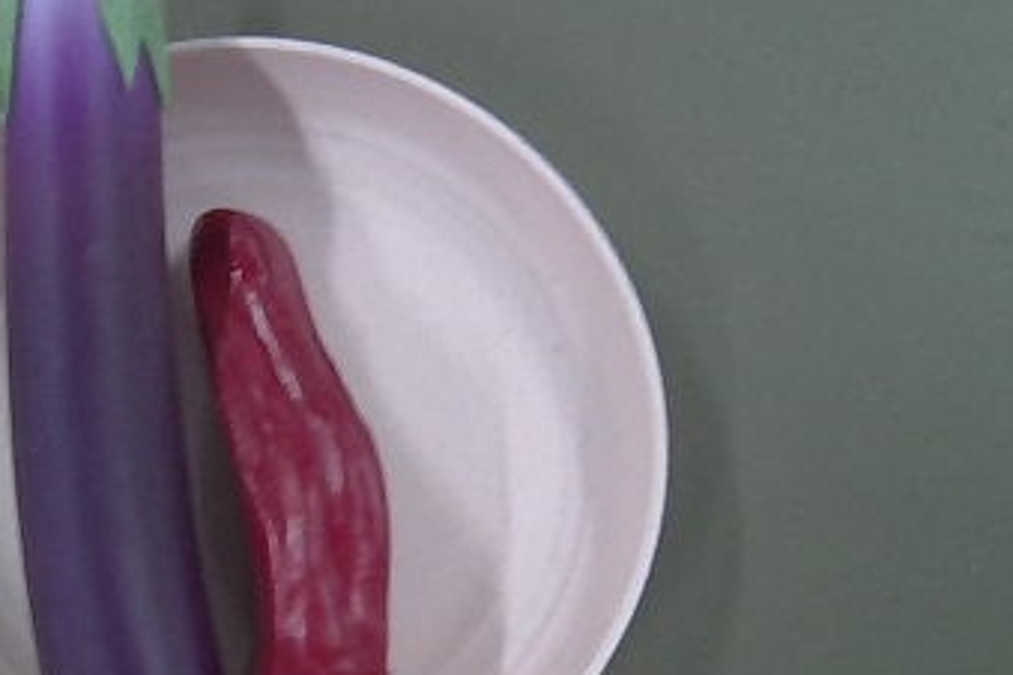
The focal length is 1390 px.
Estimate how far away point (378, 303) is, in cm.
35.3
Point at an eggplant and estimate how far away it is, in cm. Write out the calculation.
Position in the image: (76, 64)
Edge pixels: (9, 382), (173, 365)
Apparent span = √((173 − 9)² + (382 − 365)²) = 165 px
Physical span ≈ 3.6 cm
Depth = focal length × physical span / apparent span = 1390 × 3.6 / 165 = 30.3 cm
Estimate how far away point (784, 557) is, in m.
0.35
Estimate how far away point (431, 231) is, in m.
0.35
